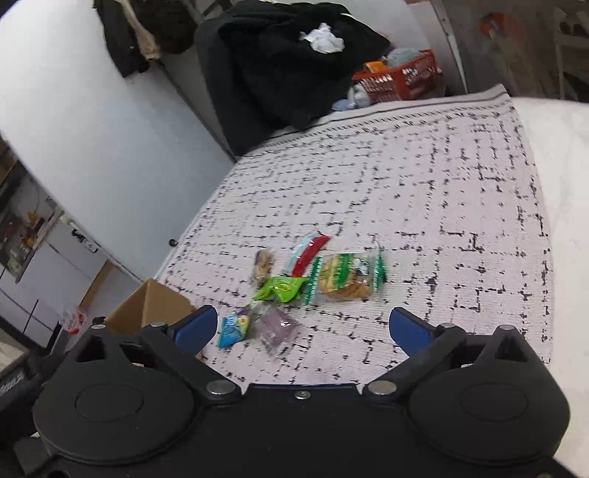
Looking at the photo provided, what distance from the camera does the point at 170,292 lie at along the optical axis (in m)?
0.340

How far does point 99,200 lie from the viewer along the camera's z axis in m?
1.059

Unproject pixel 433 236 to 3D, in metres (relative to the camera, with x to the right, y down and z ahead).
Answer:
(0.128, -0.006, 0.249)

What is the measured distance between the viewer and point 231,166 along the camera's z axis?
165.8cm

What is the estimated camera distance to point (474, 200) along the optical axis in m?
0.244

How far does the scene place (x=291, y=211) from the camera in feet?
1.330

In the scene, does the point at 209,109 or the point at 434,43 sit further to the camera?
the point at 209,109

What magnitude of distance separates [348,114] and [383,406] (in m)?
0.539

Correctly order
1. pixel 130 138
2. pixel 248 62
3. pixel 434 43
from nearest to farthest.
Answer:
pixel 434 43, pixel 248 62, pixel 130 138

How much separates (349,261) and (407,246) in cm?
6.0

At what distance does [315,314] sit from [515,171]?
0.901ft

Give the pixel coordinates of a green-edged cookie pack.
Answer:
(344,278)

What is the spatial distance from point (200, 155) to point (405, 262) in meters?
1.515

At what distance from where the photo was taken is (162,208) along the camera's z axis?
1338 millimetres

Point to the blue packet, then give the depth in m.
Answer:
(233,327), 0.302 m

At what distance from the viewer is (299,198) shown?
0.413 m

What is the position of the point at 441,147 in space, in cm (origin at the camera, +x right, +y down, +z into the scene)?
(18.6, -12.7, 31.7)

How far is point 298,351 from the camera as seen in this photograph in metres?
0.252

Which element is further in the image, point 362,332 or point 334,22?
point 334,22
